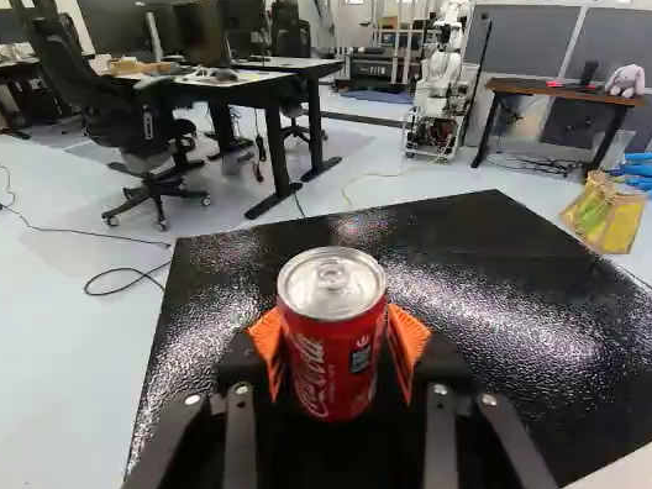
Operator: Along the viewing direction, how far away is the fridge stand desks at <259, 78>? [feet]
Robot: 5.4
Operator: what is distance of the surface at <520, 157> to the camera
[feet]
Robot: 9.3
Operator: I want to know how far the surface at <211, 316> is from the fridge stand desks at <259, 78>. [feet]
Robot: 5.5
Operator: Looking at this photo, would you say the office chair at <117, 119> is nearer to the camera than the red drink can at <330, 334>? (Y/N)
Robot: N
